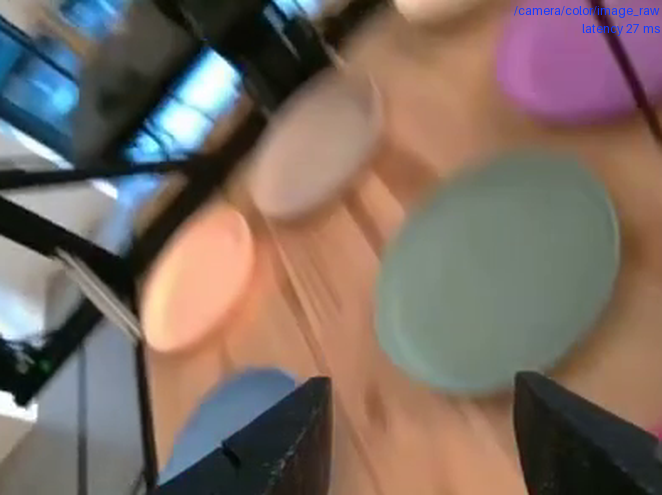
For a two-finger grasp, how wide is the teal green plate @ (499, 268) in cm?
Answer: 18.4 centimetres.
